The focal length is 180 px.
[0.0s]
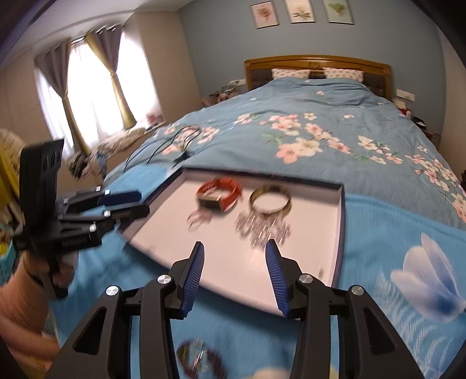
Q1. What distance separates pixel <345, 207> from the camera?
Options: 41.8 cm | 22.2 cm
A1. 22.2 cm

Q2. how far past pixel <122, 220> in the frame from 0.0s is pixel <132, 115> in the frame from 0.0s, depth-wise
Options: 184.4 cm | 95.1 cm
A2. 184.4 cm

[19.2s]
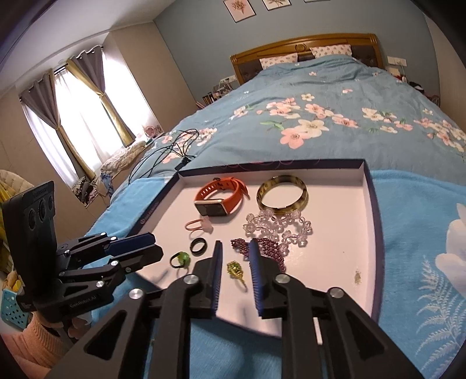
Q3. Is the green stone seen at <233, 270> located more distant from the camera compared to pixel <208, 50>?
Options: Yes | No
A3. No

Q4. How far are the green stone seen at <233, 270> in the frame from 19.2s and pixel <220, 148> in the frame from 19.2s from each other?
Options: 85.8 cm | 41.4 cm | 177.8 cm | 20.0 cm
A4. 41.4 cm

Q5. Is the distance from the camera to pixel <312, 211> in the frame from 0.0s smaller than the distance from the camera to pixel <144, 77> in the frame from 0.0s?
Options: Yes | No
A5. Yes

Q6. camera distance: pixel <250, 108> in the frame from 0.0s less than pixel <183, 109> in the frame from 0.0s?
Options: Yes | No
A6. Yes

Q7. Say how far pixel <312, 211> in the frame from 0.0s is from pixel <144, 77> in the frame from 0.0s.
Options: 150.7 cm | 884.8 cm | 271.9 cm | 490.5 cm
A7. 271.9 cm

